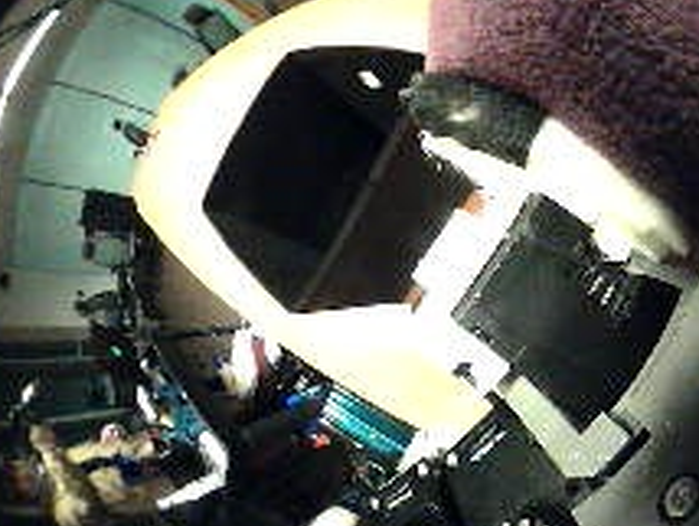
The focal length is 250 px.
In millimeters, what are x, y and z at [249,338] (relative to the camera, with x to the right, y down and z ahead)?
(-586, 430, 1329)

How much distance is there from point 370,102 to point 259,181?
232 millimetres

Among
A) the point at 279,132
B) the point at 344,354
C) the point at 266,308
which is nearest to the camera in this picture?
the point at 279,132

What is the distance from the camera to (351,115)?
0.445 meters

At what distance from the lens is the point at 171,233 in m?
1.139

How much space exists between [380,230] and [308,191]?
301mm

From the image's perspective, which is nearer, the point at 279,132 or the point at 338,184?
the point at 279,132

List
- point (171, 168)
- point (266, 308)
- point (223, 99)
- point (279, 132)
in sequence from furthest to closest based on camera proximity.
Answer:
point (171, 168) → point (223, 99) → point (266, 308) → point (279, 132)

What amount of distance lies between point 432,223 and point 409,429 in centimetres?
45.7

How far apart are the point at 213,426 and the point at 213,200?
0.722m

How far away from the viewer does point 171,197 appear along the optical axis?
1.227m

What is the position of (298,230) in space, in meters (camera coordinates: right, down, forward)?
(-0.110, -0.072, 0.526)

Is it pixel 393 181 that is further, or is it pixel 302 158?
pixel 302 158

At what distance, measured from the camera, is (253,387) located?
4.153 feet

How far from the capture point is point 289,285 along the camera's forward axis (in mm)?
273

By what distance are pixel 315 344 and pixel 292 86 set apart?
0.533m

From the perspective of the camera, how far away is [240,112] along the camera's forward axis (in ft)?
3.063

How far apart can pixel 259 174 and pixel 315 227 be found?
0.185 meters

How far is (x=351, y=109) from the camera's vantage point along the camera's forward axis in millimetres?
434

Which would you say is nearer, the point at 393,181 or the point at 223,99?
the point at 393,181

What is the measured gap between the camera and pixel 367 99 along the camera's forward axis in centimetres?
36.4

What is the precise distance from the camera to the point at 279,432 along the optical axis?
0.716 m

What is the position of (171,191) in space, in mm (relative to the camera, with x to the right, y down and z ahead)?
(-1058, -442, 1244)
